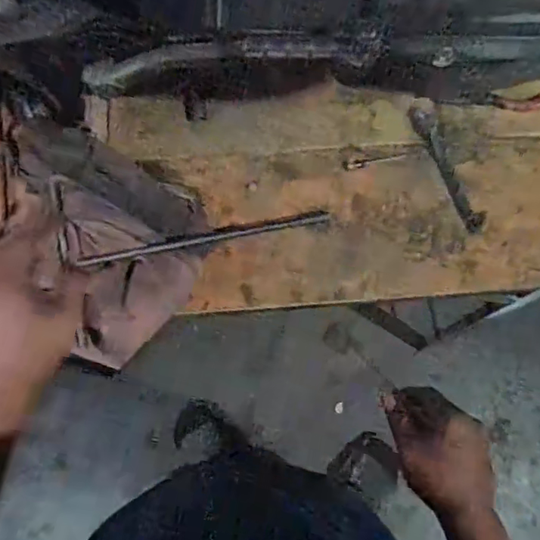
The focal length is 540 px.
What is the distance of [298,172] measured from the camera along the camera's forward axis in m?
0.65

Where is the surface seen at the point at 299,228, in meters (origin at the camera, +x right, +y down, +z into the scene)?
(0.035, -0.049, 0.626)

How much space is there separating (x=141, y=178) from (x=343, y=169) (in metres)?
0.24

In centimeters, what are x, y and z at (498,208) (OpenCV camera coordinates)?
(26.5, -7.2, 62.9)

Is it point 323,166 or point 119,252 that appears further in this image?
point 323,166

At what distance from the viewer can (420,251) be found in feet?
2.03

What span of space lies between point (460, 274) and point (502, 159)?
15.3 centimetres

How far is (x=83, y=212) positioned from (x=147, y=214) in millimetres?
69

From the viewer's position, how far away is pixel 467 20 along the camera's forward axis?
0.33 metres

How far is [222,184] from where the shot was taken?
0.65m

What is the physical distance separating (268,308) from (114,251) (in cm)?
18.2

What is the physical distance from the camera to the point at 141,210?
623mm

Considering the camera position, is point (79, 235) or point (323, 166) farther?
point (323, 166)

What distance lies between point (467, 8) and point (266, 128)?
1.177 ft

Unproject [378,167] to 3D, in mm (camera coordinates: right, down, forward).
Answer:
(130, -123, 649)

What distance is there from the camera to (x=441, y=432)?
18.95 inches

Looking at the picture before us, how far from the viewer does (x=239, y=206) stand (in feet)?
2.11

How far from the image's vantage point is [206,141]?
65.7 cm

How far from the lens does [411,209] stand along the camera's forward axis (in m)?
0.64
